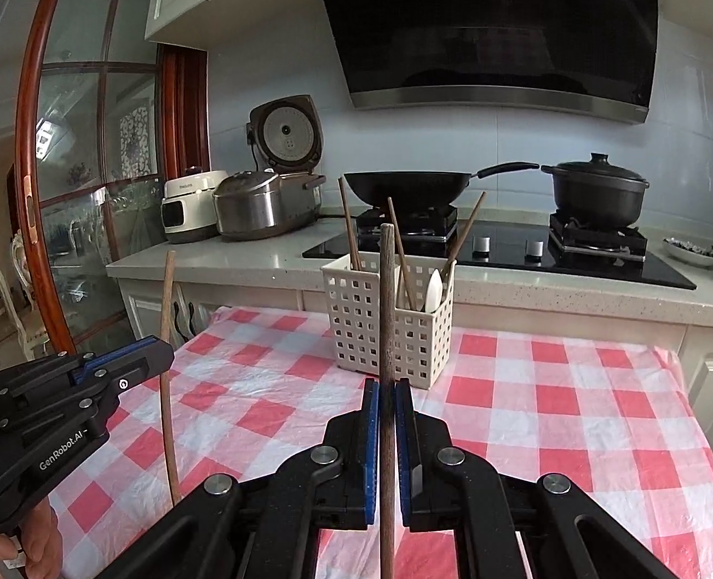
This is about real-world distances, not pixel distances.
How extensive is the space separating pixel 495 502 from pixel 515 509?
0.011 meters

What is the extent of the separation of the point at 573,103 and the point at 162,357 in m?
1.051

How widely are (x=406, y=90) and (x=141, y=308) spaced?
1.048m

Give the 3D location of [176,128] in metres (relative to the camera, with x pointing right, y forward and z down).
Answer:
(-0.809, 1.223, -0.716)

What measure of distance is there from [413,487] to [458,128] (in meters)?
1.077

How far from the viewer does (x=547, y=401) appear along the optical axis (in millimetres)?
349

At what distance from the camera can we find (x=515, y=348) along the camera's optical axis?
18.39 inches

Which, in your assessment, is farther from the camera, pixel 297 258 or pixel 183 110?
pixel 183 110

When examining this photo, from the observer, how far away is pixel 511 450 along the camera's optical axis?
11.41 inches

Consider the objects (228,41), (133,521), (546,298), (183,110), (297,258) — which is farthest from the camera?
(183,110)

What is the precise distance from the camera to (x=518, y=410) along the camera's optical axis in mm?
343

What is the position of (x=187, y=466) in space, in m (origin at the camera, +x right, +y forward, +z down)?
(-0.190, 0.299, 0.188)

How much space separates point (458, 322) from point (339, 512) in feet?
1.667

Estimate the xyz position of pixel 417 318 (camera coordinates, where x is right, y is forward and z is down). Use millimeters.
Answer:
(67, 372, 32)

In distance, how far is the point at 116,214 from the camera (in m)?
1.242

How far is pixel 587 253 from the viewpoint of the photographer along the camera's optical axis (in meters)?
0.592

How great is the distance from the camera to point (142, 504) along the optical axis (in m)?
0.242

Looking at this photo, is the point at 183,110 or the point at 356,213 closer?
the point at 356,213

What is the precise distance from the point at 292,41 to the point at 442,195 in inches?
35.51

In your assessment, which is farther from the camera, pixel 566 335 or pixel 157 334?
pixel 157 334

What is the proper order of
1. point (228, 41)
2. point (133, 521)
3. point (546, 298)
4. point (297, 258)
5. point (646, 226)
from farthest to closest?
point (228, 41), point (646, 226), point (297, 258), point (546, 298), point (133, 521)

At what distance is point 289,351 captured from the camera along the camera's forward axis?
0.526m

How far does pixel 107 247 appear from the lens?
1.103 m
